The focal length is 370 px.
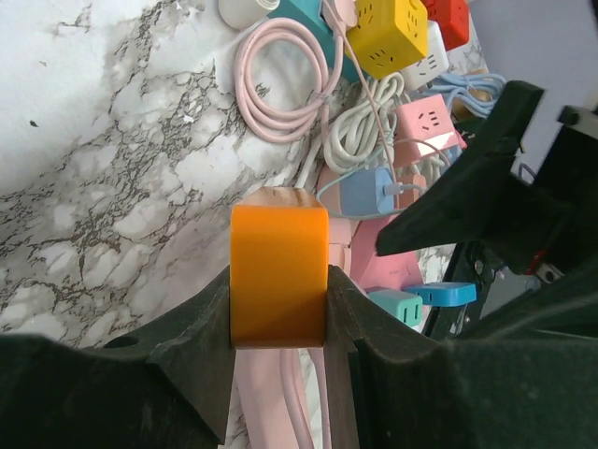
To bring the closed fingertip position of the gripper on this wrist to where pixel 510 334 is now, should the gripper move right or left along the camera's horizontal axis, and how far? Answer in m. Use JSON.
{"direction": "right", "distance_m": 0.093}

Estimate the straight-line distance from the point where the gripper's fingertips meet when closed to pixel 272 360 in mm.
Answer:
174

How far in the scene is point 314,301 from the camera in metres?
0.12

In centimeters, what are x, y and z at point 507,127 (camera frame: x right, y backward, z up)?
(11.3, -19.9, 5.5)

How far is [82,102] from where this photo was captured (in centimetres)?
22.9

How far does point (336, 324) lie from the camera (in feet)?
0.30

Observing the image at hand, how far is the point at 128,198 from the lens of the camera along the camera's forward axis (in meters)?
0.25

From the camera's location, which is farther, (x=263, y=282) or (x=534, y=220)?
(x=534, y=220)

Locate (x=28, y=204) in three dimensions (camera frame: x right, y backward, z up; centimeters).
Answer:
(-15.6, -20.7, 1.4)

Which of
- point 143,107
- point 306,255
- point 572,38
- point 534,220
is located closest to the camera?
point 306,255

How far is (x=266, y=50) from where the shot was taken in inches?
13.20

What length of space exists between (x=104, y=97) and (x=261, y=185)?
0.14m

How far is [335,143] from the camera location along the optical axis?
337 millimetres

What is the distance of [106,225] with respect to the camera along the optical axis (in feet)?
0.77

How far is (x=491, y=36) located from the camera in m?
0.71

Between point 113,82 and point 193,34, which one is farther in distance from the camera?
point 193,34

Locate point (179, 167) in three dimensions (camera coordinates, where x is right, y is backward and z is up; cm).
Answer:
(-9.1, -27.2, 4.5)

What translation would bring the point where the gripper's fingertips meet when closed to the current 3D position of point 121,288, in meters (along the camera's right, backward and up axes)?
(-0.113, -0.091, -0.021)

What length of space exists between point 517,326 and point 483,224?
0.335ft

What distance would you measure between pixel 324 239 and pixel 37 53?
0.22 meters

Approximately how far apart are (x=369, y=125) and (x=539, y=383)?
35.3cm

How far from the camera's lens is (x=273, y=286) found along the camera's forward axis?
114 millimetres

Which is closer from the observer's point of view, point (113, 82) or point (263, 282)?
point (263, 282)

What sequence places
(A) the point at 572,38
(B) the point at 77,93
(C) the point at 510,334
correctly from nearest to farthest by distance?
(C) the point at 510,334
(B) the point at 77,93
(A) the point at 572,38

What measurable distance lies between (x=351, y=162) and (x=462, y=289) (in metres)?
0.16

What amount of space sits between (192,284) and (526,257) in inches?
8.81

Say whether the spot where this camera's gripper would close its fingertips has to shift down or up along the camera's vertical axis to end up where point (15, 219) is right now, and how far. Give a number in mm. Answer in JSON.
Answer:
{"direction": "up", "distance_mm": 24}
